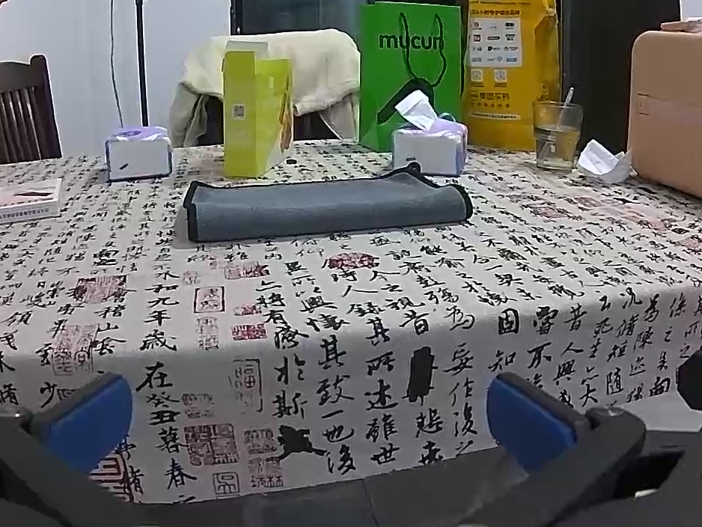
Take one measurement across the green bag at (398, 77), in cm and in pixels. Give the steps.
Actual size ≈ 18.8 cm
Edge pixels: (360, 77), (462, 77)
Apparent size = 462 - 360 = 102 px
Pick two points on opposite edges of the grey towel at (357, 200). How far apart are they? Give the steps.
Actual size ≈ 29.3 cm
Edge pixels: (186, 214), (465, 192)
Apparent size = √((465 - 186)² + (214 - 192)²) = 280 px
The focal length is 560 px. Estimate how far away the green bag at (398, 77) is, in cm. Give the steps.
Distance = focal length · actual size / apparent size = 560 · 18.8 / 102 = 103.2 cm
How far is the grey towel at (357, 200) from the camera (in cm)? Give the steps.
Distance = focal length · actual size / apparent size = 560 · 29.3 / 280 = 58.6 cm
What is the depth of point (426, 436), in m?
0.392
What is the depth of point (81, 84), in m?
1.889
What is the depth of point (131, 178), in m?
0.823
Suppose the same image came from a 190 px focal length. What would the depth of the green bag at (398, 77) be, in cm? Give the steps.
Distance = focal length · actual size / apparent size = 190 · 18.8 / 102 = 35.0 cm
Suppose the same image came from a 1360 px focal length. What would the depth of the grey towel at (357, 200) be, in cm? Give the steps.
Distance = focal length · actual size / apparent size = 1360 · 29.3 / 280 = 142.3 cm
